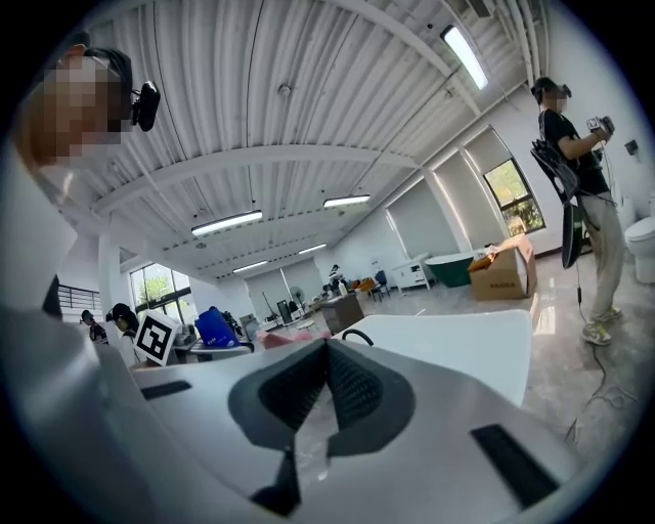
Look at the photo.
(1) What distance is the spot at column 221, row 205 from the camera at? Roughly is fine. Use a full sentence.
Solution: The distance from the camera to the spot at column 221, row 205 is 2.2 m.
(2) Need the farther of the spot at column 311, row 264 and the spot at column 359, row 185 from the camera. Use a full sentence.
Solution: Of the spot at column 311, row 264 and the spot at column 359, row 185, the one sitting further away is the spot at column 311, row 264.
(3) i need the depth for the spot at column 470, row 281
Roughly is fine. Use a full sentence.
Solution: The range from the camera to the spot at column 470, row 281 is 2.4 m.
